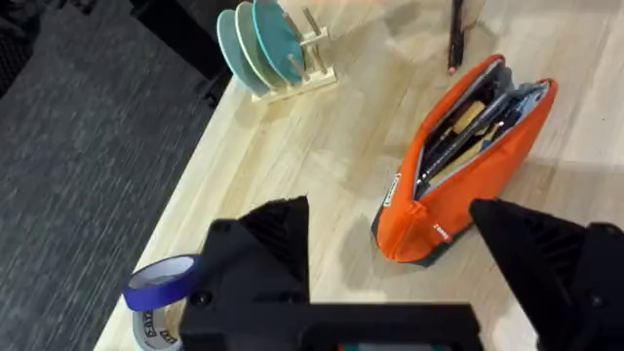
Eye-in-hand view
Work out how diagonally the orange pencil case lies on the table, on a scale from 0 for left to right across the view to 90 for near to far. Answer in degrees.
49
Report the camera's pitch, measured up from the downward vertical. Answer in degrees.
26
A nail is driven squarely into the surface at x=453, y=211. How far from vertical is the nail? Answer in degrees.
62
